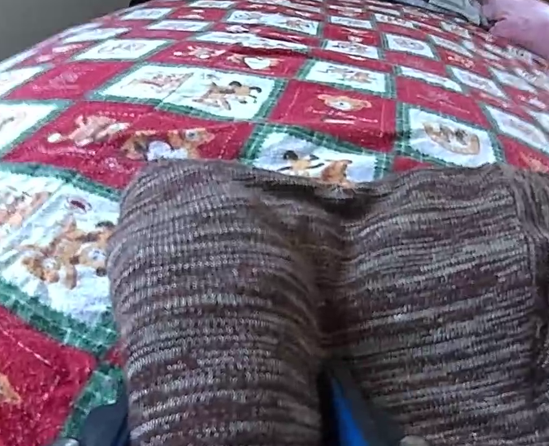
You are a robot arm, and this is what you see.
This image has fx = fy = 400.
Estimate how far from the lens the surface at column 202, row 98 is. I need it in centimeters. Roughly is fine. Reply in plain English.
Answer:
Around 30 cm.
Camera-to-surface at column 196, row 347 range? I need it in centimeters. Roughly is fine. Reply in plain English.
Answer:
The surface at column 196, row 347 sits about 8 cm away.
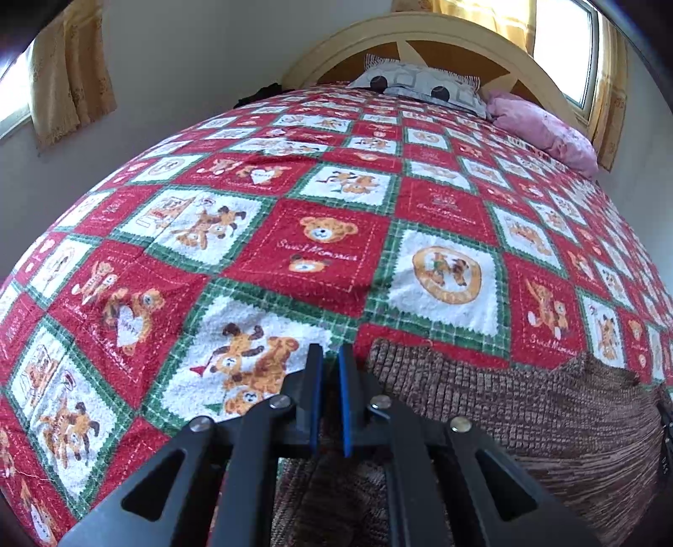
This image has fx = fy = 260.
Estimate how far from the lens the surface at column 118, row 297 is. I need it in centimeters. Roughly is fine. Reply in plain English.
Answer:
Around 14 cm.
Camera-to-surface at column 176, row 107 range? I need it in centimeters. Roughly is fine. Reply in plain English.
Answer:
The surface at column 176, row 107 sits about 95 cm away.
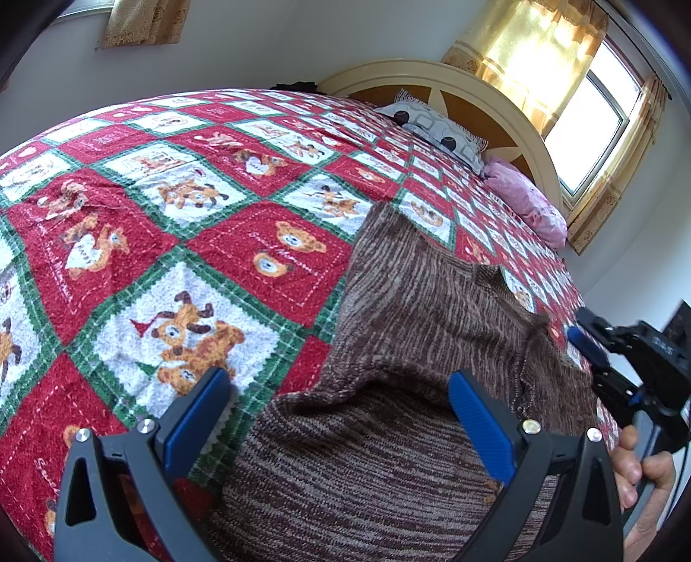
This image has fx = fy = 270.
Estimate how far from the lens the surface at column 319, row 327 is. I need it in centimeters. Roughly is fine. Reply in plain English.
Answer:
Around 14 cm.
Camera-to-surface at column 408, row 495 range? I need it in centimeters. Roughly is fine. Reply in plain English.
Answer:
The surface at column 408, row 495 sits about 9 cm away.
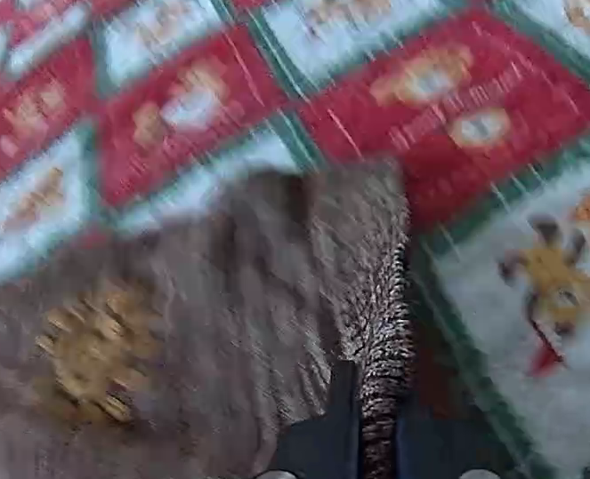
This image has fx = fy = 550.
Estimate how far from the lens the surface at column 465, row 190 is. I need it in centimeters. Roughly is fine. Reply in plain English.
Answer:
Around 17 cm.
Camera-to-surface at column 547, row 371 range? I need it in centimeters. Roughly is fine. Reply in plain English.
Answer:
The surface at column 547, row 371 sits about 13 cm away.
